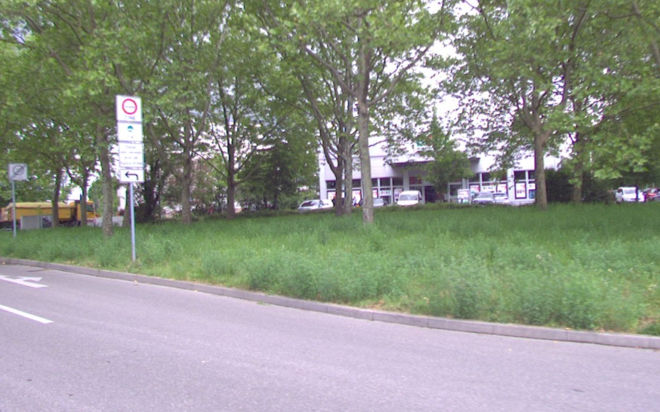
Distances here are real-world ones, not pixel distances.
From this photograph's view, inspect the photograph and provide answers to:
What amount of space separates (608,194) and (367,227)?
96.7 feet

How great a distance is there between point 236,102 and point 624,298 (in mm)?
39970

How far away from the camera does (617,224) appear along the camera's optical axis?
1590 centimetres

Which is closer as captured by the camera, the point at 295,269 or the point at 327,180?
the point at 295,269

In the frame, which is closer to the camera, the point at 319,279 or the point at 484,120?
the point at 319,279

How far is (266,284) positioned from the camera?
359 inches

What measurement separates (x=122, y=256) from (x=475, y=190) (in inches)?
1889

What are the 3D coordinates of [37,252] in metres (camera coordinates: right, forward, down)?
(-8.24, 16.44, 1.26)

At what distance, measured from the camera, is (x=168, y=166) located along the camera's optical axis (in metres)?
28.4

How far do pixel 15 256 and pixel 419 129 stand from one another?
24825 millimetres

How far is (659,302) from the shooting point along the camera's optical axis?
21.6 feet

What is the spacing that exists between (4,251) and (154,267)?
358 inches

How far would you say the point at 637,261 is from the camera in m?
10.0

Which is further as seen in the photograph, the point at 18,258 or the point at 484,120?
the point at 484,120

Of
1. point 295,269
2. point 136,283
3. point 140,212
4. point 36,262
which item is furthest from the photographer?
point 140,212

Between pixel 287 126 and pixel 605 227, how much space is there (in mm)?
34415

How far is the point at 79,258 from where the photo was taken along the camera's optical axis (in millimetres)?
15545

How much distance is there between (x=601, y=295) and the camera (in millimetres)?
6132

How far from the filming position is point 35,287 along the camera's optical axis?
1160 centimetres

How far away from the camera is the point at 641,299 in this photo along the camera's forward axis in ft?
21.4

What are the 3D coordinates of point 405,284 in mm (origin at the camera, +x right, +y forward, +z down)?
(1041, 8011, 1061)

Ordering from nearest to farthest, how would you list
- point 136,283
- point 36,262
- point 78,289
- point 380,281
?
point 380,281 → point 78,289 → point 136,283 → point 36,262

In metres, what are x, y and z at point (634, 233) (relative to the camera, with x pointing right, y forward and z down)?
(7.61, 14.32, 0.67)
